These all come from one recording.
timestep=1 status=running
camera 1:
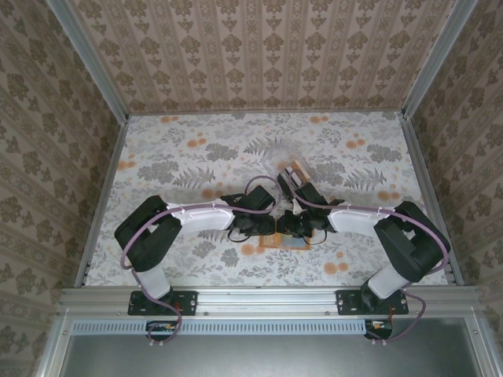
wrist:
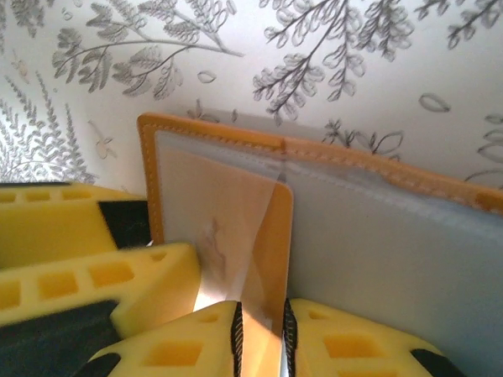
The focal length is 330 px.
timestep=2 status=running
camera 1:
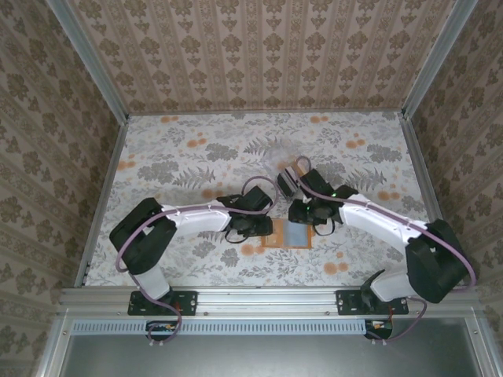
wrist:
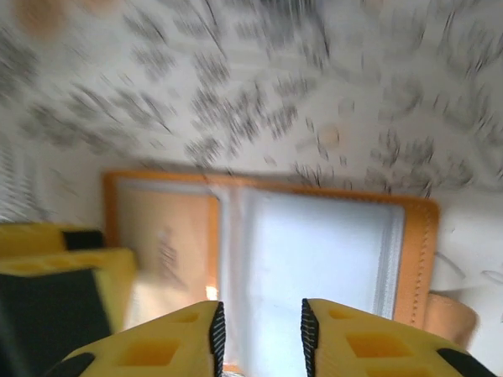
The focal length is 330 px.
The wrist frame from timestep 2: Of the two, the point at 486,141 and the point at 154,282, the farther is the point at 154,282.
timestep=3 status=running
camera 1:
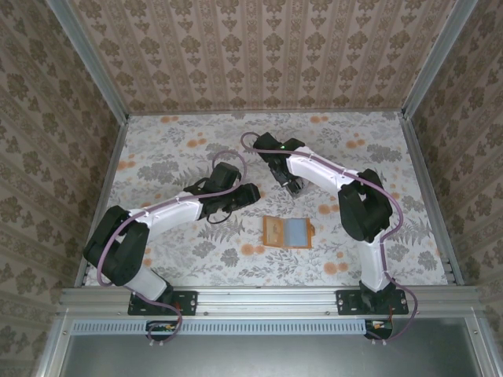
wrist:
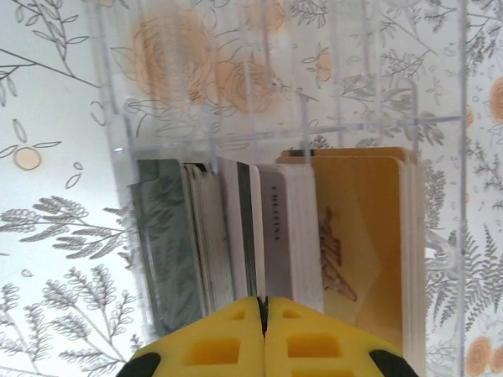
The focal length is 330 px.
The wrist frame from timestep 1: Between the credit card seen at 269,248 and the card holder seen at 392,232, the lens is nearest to the card holder.
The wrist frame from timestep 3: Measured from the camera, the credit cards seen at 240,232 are 0.100 metres away.
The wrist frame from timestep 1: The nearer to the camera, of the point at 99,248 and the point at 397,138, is the point at 397,138.
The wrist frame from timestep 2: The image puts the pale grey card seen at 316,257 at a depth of 0.150 metres.
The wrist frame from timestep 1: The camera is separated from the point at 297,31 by 0.075 metres.
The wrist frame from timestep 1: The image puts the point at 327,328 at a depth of 0.071 metres.
